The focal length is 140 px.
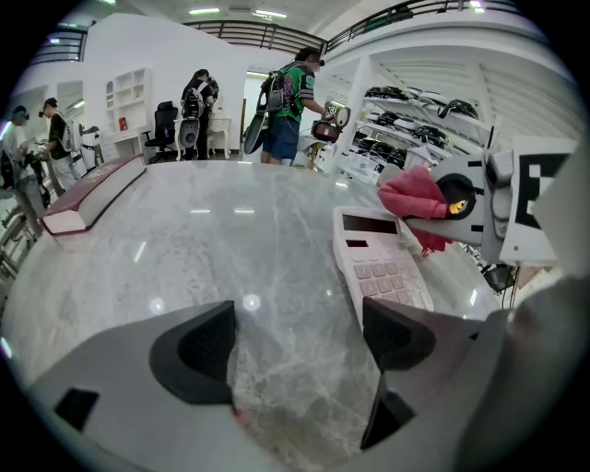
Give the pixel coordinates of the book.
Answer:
(87,194)

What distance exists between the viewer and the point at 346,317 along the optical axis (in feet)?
0.367

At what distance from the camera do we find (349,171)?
223.7 centimetres

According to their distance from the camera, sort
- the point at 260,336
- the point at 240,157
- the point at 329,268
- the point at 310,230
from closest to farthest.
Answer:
the point at 260,336
the point at 329,268
the point at 310,230
the point at 240,157

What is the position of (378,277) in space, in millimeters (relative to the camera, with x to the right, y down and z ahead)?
(82, 44, 128)

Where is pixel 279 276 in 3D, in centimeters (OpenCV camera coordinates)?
(-1.8, 4.0, 13.0)

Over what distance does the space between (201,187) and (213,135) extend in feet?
9.771

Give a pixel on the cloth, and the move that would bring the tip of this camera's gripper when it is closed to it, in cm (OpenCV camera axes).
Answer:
(416,199), offset (12.5, -9.3, 1.7)

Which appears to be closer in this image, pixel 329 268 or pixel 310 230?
pixel 329 268

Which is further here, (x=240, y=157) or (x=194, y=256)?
(x=240, y=157)

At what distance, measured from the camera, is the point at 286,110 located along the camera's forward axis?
41.98 inches

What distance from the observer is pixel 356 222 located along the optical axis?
16.2cm

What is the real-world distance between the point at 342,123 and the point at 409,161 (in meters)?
1.645

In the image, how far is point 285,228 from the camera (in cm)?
18.2

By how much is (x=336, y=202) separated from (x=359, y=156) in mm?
2357

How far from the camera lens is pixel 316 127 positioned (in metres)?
1.362

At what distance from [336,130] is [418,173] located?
1.758 m

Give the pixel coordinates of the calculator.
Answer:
[382, 262]

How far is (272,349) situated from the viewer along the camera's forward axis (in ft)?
0.269

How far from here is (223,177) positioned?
9.76 inches
